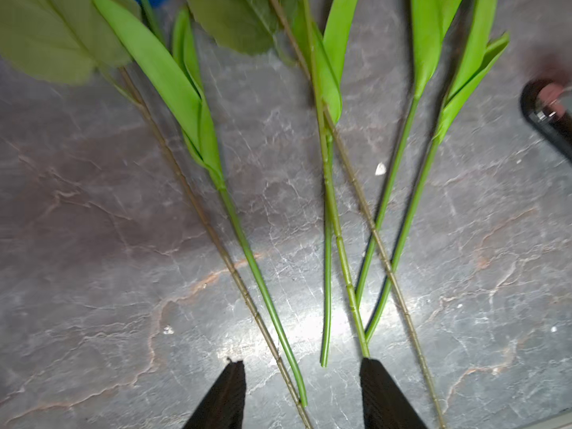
* **the spot at pixel (137, 91) distance from lens:** 18.8 cm
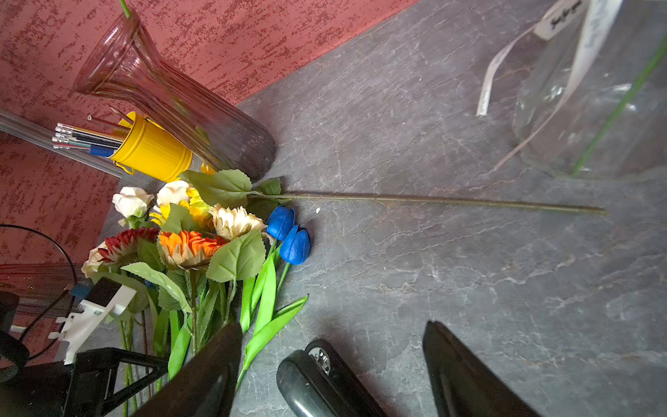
* **the spot at pixel (574, 306) distance from lens:** 17.2 cm
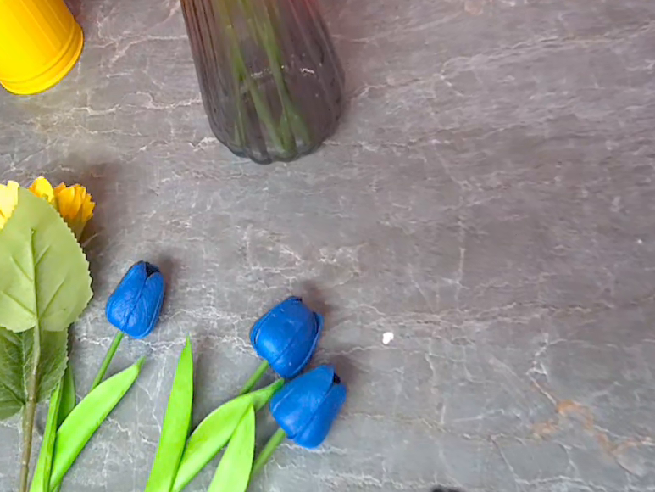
* **the spot at pixel (480, 281) distance from lens:** 36.9 cm
